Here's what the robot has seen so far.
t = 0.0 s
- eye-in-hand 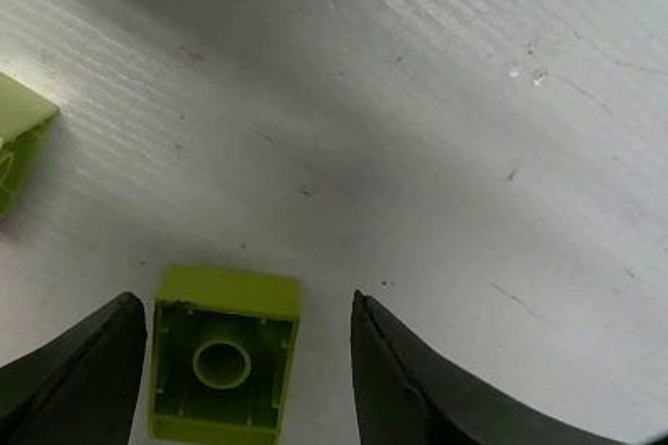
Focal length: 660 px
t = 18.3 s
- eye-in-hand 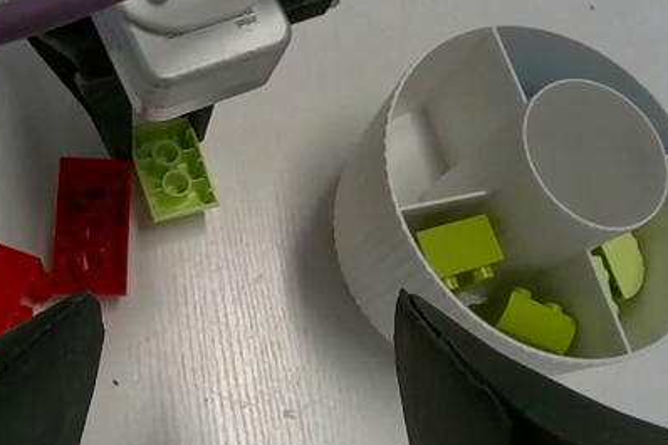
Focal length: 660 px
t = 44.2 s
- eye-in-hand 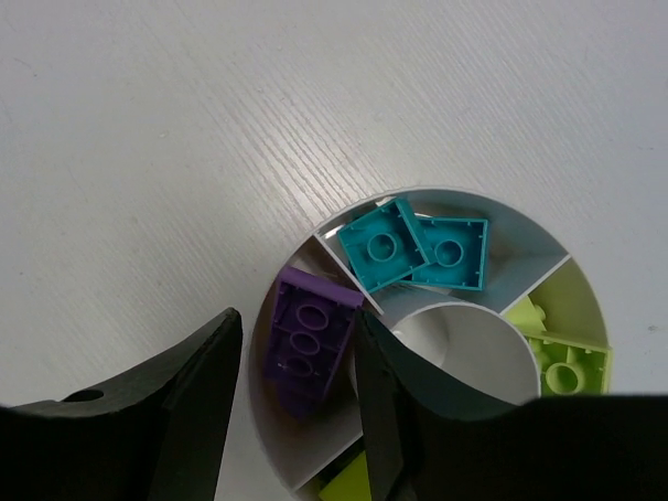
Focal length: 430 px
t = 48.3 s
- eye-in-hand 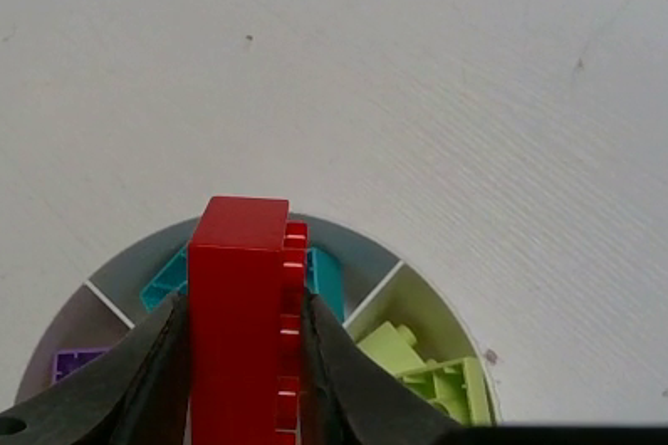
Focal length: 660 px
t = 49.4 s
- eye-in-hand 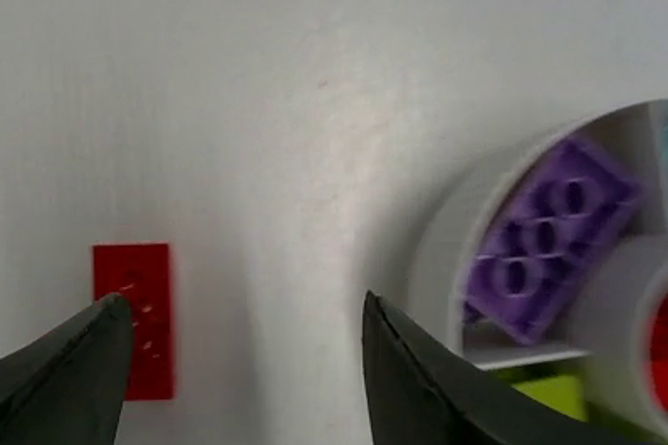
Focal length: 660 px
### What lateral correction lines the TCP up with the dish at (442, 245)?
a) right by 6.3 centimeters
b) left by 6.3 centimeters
a) right by 6.3 centimeters

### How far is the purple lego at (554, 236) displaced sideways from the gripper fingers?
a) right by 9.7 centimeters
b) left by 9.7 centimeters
a) right by 9.7 centimeters

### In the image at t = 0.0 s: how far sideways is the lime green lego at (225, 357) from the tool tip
left by 0.5 centimeters

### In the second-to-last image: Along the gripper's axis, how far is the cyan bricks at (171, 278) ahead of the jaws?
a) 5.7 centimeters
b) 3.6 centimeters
a) 5.7 centimeters

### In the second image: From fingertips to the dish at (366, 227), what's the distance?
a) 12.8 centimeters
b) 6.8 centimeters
a) 12.8 centimeters

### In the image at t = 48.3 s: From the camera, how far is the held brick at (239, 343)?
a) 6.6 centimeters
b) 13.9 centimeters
b) 13.9 centimeters

